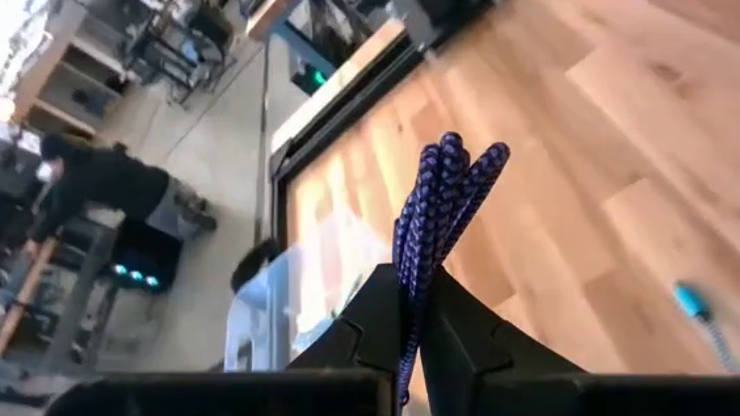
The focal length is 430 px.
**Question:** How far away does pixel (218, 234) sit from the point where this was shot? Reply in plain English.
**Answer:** Looking through the camera, pixel (218, 234) is about 3269 mm away.

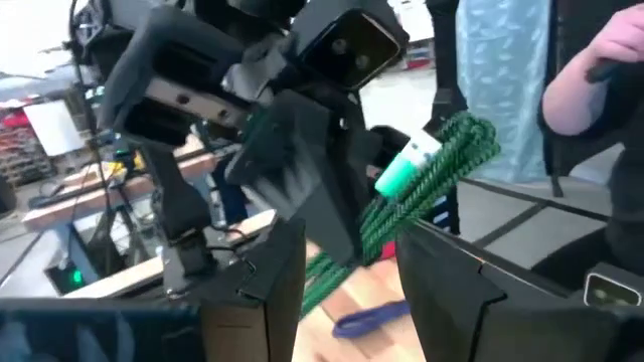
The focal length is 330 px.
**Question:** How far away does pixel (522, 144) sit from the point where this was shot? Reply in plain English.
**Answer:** Looking through the camera, pixel (522, 144) is about 2316 mm away.

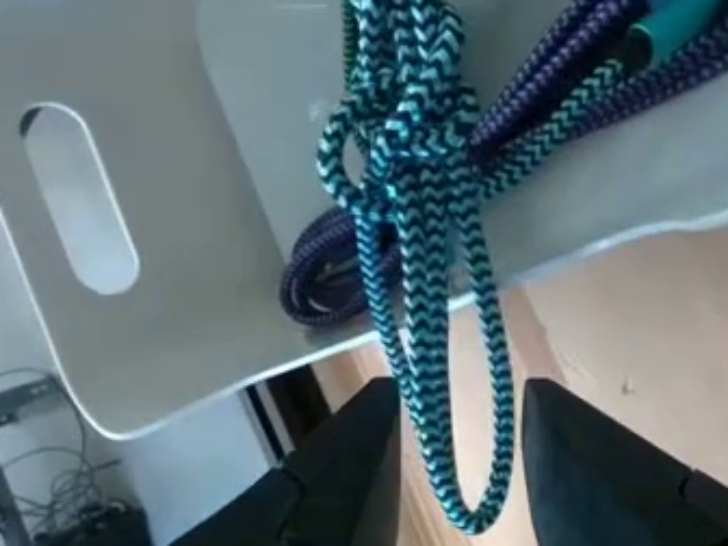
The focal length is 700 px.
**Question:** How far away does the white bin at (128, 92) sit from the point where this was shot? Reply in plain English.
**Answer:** Looking through the camera, the white bin at (128, 92) is about 219 mm away.

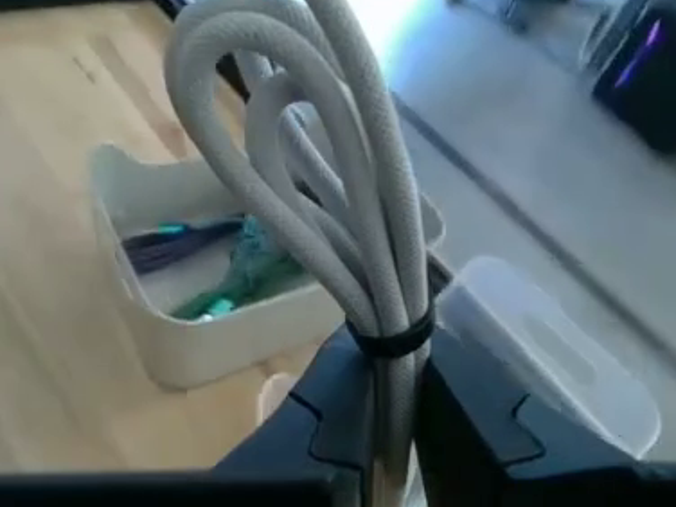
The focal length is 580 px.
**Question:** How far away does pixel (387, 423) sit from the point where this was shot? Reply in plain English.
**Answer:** Looking through the camera, pixel (387, 423) is about 86 mm away.

